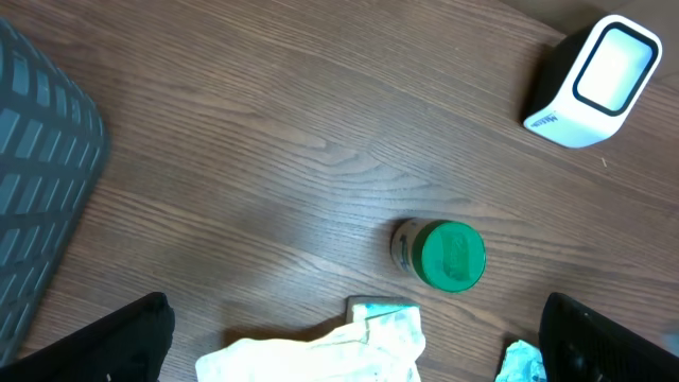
(1) depth of the spot at (188, 253)
Solution: 13.8 inches
(2) What depth would a depth sensor at the camera report for the spot at (123, 361)?
Solution: 3.1 inches
(3) I'd like to know the distance between the spot at (566, 103) and the spot at (123, 361).
Solution: 17.2 inches
